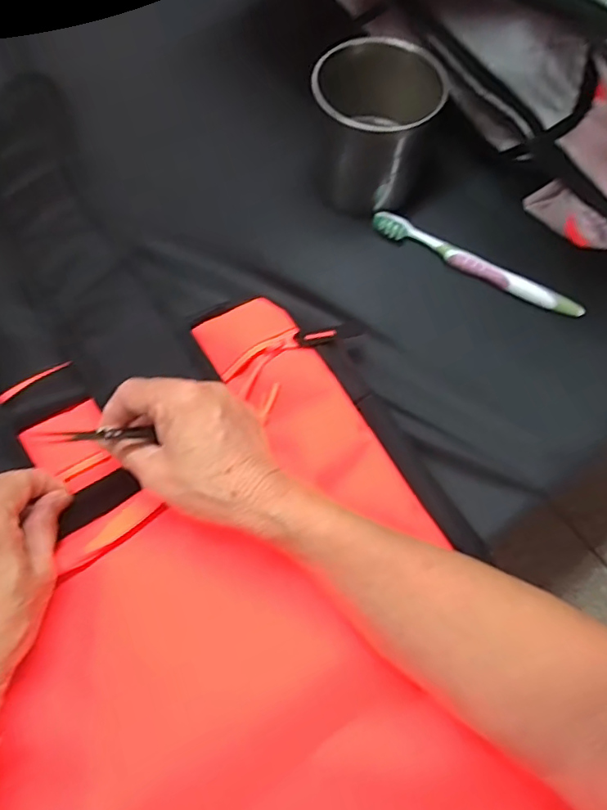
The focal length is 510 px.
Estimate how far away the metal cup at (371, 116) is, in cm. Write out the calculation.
Edge pixels: (370, 36), (370, 217)
True span parallel to the image plane ≈ 15.1 cm
Apparent span = 217 − 36 = 181 px
Depth = focal length × true span / apparent span = 510 × 15.1 / 181 = 42.5 cm
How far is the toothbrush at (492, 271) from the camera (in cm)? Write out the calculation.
Edge pixels: (372, 217), (580, 317)
True span parallel to the image plane ≈ 19.4 cm
Apparent span = √((580 − 372)² + (317 − 217)²) = 231 px
Depth = focal length × true span / apparent span = 510 × 19.4 / 231 = 42.8 cm
